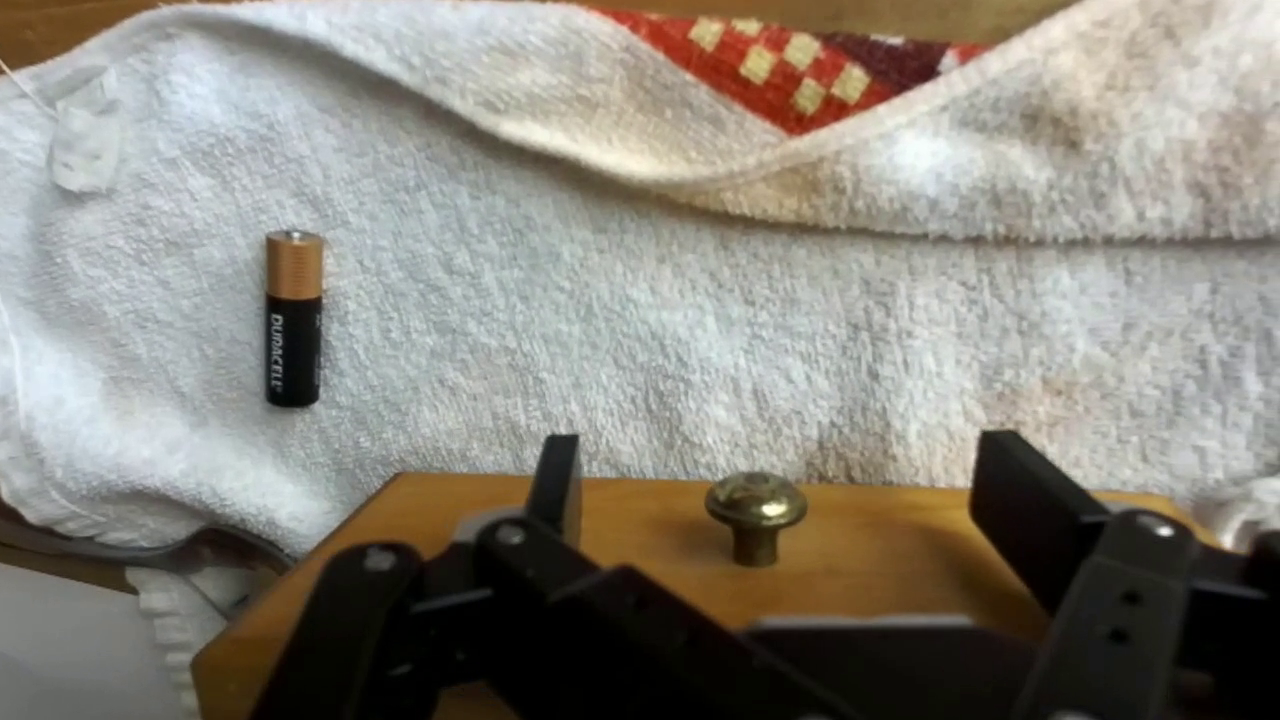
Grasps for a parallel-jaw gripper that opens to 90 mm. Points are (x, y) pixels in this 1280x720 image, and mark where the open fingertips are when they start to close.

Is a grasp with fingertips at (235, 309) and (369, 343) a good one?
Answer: Yes

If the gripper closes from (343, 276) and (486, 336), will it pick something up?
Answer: No

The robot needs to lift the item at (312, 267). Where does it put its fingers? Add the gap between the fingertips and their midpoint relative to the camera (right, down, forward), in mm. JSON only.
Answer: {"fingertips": [[245, 305], [360, 334]], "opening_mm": 35, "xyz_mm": [-96, -13, 205]}

